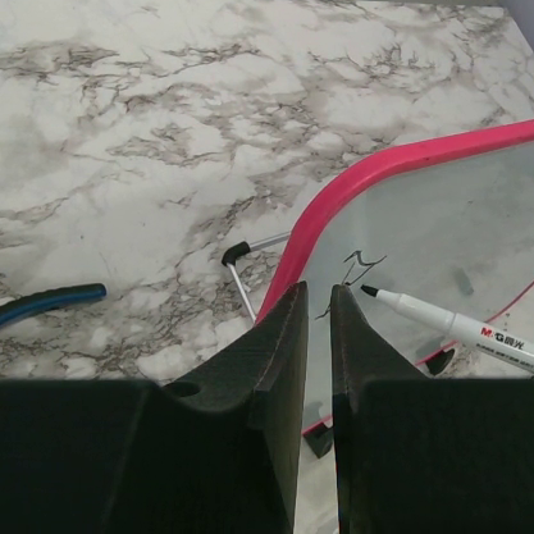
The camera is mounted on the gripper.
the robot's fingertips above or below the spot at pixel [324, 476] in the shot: above
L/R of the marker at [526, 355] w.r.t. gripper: right
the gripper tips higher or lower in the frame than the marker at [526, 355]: higher
